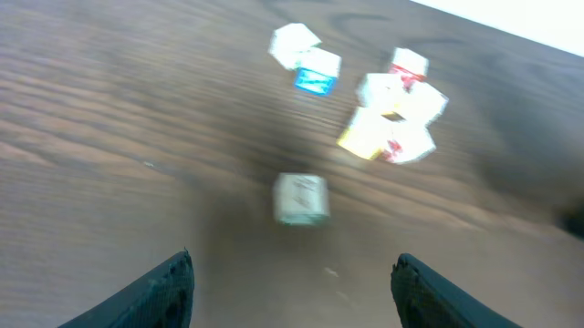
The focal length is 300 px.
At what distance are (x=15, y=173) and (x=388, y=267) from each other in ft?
0.943

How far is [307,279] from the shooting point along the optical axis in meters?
0.226

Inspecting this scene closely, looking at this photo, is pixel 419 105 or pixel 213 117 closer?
pixel 213 117

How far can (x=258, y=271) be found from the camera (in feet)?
0.717

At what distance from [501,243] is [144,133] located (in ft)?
1.140

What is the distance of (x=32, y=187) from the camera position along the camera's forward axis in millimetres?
203

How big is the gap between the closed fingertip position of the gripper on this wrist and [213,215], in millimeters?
146

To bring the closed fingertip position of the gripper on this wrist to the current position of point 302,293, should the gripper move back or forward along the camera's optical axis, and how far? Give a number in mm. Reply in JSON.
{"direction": "forward", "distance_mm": 125}

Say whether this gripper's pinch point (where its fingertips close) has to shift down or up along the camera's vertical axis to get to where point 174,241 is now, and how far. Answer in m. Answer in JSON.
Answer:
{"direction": "down", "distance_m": 0.022}

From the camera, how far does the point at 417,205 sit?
283 millimetres

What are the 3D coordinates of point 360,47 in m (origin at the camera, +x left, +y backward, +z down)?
(-0.082, -0.364, -0.144)

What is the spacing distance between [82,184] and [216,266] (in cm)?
11.4

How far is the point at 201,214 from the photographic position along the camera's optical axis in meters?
0.225

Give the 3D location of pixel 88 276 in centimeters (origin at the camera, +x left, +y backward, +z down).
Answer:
(13.3, -18.9, 7.2)

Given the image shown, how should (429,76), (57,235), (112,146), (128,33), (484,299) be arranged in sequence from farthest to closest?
(429,76), (128,33), (484,299), (112,146), (57,235)

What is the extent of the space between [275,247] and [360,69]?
0.230 metres

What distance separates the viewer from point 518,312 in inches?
10.31

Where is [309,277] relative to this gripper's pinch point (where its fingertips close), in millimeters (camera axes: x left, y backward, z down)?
(-13, -131, 53)

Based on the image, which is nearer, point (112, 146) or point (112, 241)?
point (112, 241)

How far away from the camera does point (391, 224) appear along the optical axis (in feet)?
0.873

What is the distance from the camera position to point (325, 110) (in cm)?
30.3

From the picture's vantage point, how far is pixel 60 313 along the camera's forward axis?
17.7 cm

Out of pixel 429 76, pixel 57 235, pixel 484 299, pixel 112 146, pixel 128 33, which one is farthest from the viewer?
pixel 429 76

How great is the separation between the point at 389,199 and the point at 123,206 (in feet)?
0.729

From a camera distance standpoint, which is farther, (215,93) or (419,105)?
(419,105)

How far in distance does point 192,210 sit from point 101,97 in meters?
0.124

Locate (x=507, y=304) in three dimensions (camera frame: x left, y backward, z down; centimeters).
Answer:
(-19.1, -26.2, 12.6)
